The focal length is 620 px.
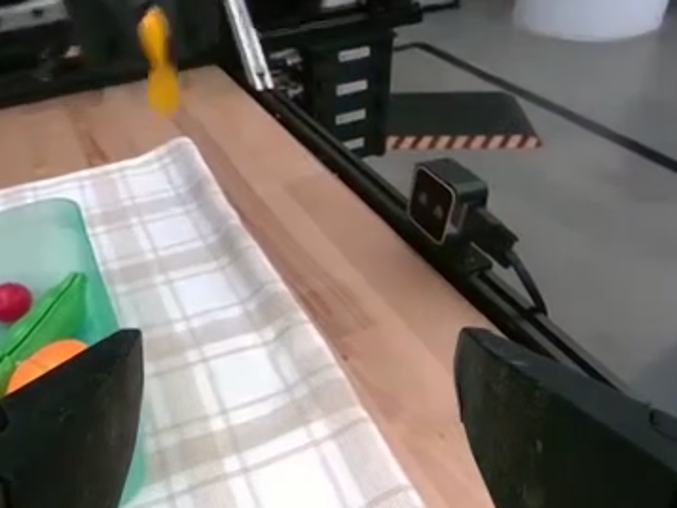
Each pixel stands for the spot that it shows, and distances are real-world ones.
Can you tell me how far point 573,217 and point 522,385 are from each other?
2.093 meters

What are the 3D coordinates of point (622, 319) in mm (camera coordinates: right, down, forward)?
(709, 166, 1676)

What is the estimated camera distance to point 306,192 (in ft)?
1.638

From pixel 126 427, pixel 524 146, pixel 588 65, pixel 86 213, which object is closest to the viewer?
pixel 126 427

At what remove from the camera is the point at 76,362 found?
0.278 feet

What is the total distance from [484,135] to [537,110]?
0.364 meters

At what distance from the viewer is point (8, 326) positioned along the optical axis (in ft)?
1.166

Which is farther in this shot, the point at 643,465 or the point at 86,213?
the point at 86,213

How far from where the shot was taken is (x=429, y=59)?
317.7 cm

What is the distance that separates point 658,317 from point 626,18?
7.230 feet

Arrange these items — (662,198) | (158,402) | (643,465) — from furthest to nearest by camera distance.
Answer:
(662,198) > (158,402) > (643,465)

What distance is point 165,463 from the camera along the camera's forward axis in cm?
28.9

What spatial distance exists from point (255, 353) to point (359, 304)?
0.078 metres

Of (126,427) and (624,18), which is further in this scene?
(624,18)

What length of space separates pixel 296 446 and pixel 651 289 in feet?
5.598

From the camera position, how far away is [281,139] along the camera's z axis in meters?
0.576

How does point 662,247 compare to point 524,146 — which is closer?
point 662,247

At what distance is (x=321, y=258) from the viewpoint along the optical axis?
1.404 feet

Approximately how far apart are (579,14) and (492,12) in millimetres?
632

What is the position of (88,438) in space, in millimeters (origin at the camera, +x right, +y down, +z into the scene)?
(-33, 24, 77)

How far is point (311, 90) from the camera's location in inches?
31.77

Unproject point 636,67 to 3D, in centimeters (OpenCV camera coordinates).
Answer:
(137.4, -87.6, 310.7)

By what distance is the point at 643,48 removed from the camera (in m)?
3.296
